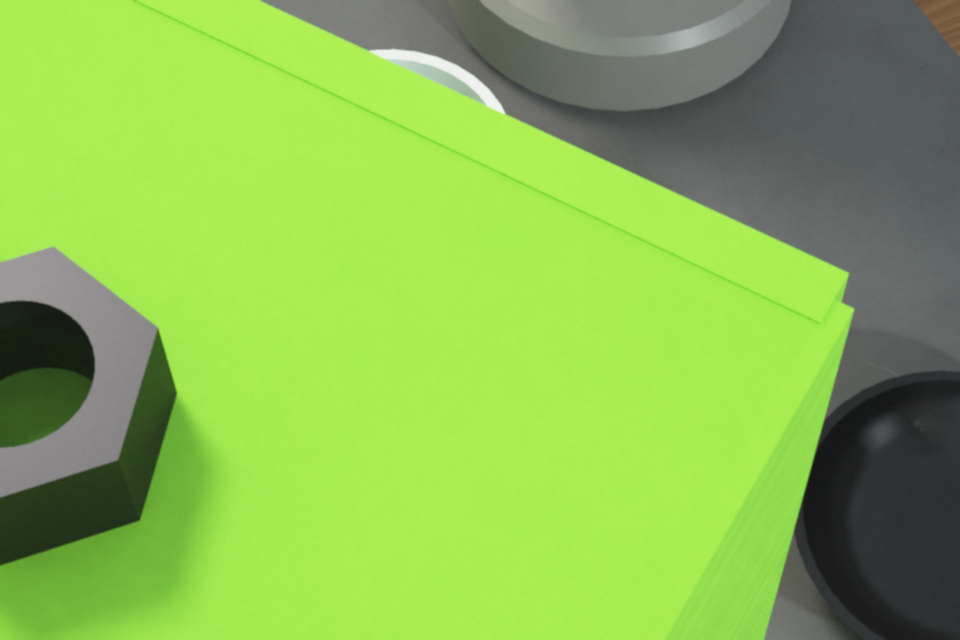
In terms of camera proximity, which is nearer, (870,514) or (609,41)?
(870,514)

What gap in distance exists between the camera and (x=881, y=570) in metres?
0.560

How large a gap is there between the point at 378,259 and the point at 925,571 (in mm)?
275

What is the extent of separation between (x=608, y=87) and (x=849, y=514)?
0.153 metres

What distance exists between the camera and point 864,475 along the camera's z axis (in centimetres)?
57.3

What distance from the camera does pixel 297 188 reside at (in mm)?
341

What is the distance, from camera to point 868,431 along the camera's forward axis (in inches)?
22.56

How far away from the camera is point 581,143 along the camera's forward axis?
639 millimetres

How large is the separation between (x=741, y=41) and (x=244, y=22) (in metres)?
0.299

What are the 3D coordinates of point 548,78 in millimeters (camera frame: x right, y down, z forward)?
(21, -74, 635)

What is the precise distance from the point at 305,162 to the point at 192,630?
3.31 inches

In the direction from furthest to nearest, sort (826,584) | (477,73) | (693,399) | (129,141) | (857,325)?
(477,73)
(857,325)
(826,584)
(129,141)
(693,399)

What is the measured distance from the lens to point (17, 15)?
1.183 ft

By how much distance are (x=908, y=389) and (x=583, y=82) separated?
5.49 inches

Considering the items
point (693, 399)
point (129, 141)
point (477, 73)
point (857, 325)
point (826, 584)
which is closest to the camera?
point (693, 399)

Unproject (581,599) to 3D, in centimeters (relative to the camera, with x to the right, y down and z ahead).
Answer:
(1.5, 4.1, 30.3)

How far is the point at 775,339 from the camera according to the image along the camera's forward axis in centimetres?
32.5

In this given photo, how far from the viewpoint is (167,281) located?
33.2 cm

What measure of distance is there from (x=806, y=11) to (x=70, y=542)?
0.415 m

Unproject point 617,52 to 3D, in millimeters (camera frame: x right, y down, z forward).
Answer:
(41, -80, 617)

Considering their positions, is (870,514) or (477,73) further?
(477,73)

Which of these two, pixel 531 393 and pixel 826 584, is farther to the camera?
pixel 826 584

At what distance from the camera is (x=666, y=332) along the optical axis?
32.6 centimetres
